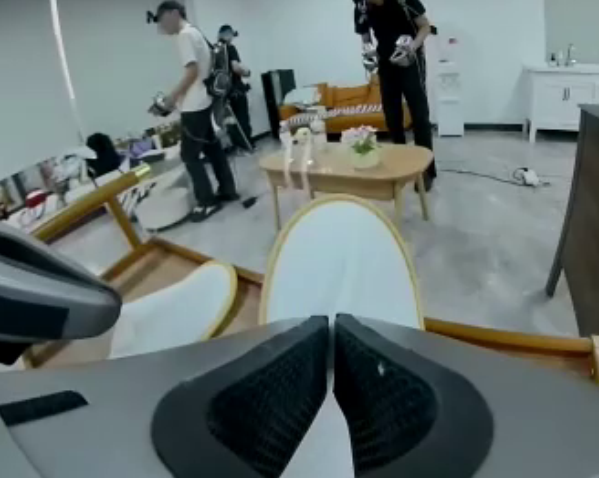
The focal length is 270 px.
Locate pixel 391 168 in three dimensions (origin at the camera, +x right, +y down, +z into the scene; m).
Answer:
(0.399, -0.298, 1.124)

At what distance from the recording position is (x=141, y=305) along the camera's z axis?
0.283 m

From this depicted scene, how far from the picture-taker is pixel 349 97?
317.7 centimetres

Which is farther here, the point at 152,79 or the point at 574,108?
the point at 152,79

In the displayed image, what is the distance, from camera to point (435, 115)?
2.816m

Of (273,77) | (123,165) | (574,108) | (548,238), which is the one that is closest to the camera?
(548,238)

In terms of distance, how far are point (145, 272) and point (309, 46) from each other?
3.860m

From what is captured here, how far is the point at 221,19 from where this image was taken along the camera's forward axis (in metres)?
3.059

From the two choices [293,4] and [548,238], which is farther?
[293,4]

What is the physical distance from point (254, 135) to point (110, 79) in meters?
2.142

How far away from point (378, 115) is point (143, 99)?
2835 mm

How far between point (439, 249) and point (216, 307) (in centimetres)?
124.2

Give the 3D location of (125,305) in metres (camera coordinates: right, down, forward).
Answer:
(-0.185, 0.075, 0.277)

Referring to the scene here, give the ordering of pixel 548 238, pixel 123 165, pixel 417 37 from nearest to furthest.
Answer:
pixel 548 238
pixel 417 37
pixel 123 165

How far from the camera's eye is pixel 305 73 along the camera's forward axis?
347.5 cm

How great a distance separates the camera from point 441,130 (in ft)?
8.761

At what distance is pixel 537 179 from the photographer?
4.873 ft

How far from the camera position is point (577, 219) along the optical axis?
62.1 cm

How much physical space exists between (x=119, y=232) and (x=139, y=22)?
99.00 inches

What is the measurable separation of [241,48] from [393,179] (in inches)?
145.73

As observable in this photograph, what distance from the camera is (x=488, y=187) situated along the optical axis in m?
1.641

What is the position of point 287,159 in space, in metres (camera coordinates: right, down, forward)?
(-0.065, -0.403, 1.376)

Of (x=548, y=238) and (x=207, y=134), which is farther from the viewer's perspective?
(x=207, y=134)
